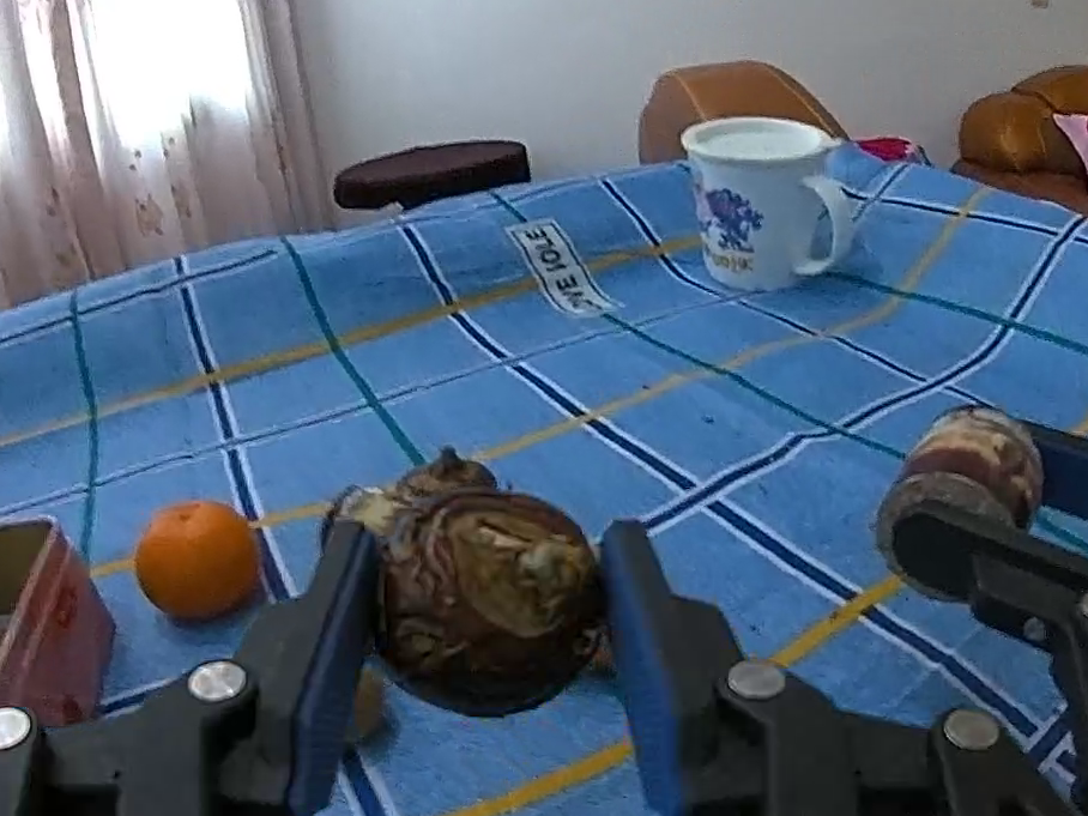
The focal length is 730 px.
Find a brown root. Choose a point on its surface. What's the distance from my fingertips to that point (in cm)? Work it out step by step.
Where the fingertips would meet: pixel (485, 547), depth ≈ 13.1 cm
Brown root: pixel (491, 593), depth ≈ 10.2 cm
Forward = object depth − fingertip depth = 10.2 − 13.1 = -2.9 cm
Right of the fingertips ≈ 0.1 cm
Down from the fingertips ≈ 0.0 cm
Total distance = √(forward² + right² + down²) = √((-2.9)² + 0.1² + 0.0²) = 2.9 cm
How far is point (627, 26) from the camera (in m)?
2.31
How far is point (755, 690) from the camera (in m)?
0.07
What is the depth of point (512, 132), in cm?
251.5
